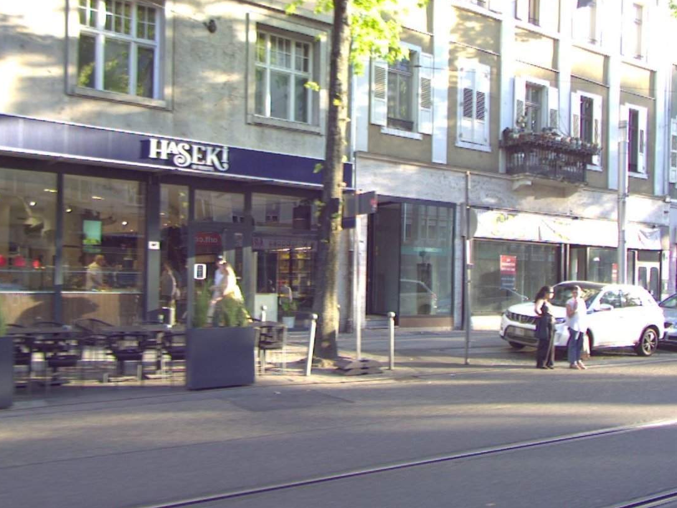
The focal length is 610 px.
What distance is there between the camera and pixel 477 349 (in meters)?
13.5

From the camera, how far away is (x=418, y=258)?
18651mm

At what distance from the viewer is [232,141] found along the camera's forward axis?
14.3 m

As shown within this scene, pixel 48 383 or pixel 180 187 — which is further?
pixel 180 187

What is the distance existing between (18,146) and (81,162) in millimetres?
1820

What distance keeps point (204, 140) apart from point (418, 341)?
6.35m

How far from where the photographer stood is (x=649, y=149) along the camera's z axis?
24414 mm

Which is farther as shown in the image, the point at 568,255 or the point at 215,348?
the point at 568,255

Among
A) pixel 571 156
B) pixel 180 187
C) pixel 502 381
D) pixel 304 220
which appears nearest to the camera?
pixel 502 381

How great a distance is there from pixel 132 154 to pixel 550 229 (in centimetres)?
1381

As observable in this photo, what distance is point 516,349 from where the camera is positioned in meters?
13.8

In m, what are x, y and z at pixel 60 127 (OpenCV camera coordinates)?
(-5.17, -2.27, 11.03)

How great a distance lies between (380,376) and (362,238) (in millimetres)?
6728

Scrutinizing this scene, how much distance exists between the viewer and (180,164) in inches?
488

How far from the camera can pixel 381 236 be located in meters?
20.1

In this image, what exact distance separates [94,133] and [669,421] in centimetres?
1016

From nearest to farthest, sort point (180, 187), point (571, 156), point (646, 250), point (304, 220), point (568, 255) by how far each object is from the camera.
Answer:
1. point (180, 187)
2. point (304, 220)
3. point (571, 156)
4. point (568, 255)
5. point (646, 250)

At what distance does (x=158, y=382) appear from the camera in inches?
333

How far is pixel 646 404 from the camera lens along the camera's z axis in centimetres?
808

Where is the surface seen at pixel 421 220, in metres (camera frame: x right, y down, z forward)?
(2.49, -0.95, 19.06)

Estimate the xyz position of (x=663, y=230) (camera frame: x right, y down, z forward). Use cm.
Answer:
(1220, -83, 2468)

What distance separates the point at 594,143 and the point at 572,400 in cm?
1650

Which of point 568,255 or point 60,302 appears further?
point 568,255
